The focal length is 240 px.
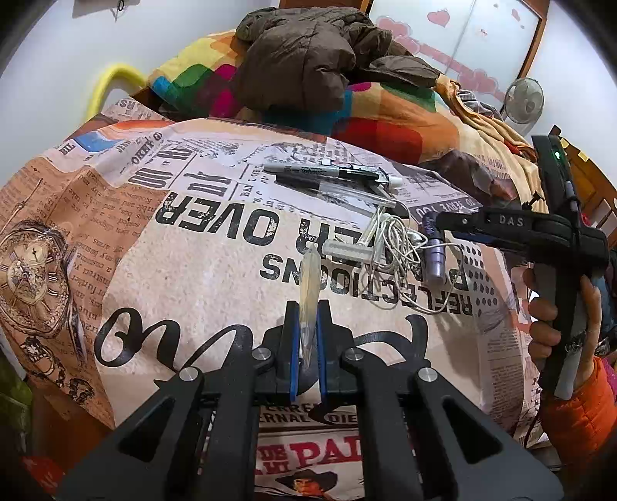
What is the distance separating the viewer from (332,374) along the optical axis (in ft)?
0.238

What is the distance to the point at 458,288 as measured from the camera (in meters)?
0.209

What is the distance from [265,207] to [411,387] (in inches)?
7.62

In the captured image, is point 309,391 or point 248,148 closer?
point 309,391

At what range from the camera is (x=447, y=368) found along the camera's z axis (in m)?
0.156

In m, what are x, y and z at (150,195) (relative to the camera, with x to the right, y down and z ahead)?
(-0.168, -0.056, 0.205)

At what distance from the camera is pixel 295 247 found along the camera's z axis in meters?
0.199

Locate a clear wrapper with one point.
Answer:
[309,285]

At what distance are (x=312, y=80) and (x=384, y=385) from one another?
0.359 m

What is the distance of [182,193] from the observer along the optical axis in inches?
8.43

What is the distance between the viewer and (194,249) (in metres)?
0.179

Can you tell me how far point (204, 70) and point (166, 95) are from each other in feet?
0.389

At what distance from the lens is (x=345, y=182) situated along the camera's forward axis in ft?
0.878

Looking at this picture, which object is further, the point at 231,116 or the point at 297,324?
the point at 231,116

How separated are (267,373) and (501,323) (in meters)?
0.264

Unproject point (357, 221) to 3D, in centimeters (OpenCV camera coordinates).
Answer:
(4.8, -2.7, 23.4)

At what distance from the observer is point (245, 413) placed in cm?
5.1

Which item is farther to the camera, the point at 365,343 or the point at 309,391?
the point at 365,343
